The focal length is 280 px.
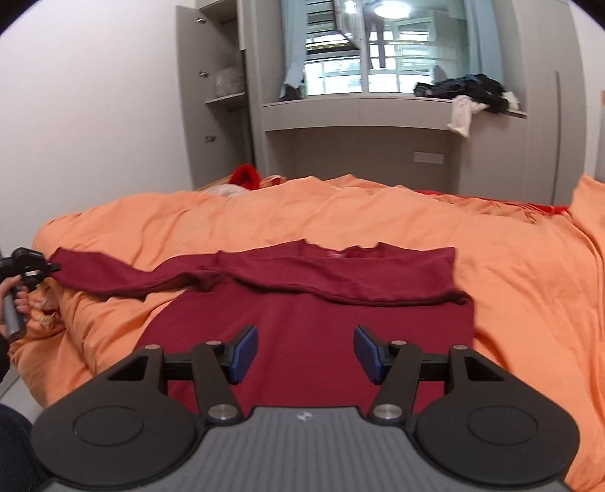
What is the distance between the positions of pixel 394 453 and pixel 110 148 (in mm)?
2060

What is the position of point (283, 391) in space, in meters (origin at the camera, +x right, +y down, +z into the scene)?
(-0.024, 0.111, 0.238)

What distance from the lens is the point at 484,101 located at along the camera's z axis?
1.377 metres

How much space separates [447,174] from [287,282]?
238.8cm

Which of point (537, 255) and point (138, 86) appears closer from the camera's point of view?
point (537, 255)

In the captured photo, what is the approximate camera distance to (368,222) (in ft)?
2.153

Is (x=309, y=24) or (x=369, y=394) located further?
(x=309, y=24)

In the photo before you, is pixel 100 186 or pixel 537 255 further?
pixel 100 186

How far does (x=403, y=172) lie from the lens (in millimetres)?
2392

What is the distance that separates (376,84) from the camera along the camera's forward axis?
7.639 feet

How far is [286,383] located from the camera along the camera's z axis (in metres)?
0.246

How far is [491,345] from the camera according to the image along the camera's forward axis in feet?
0.847

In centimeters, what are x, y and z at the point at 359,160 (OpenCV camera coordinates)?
(46.1, -98.7, 246.1)

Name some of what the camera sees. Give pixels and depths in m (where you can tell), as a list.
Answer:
- window ledge (359,102)
- orange duvet (378,215): 0.681 m
- dark red long-sleeved sweater (309,321): 0.325 m

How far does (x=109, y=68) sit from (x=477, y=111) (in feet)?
7.961

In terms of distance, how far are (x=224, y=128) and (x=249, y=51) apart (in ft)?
3.185

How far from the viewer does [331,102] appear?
5.846 feet

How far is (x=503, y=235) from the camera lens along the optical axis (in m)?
0.513
